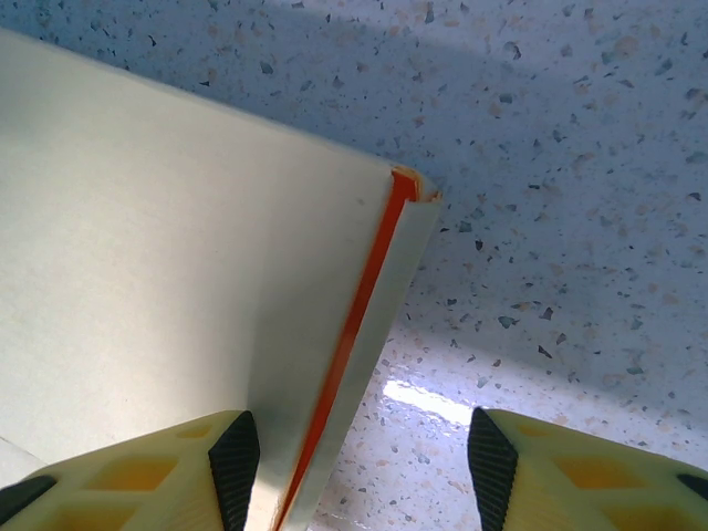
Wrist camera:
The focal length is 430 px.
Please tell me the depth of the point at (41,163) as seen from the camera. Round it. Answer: 10 cm or so.
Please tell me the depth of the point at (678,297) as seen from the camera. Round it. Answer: 10 cm or so.
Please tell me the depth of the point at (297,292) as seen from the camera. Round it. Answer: 9 cm or so.
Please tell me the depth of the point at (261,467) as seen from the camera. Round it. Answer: 10 cm or so.
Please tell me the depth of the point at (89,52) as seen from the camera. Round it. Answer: 13 cm or so.
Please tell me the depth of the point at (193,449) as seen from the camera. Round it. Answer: 7 cm or so.
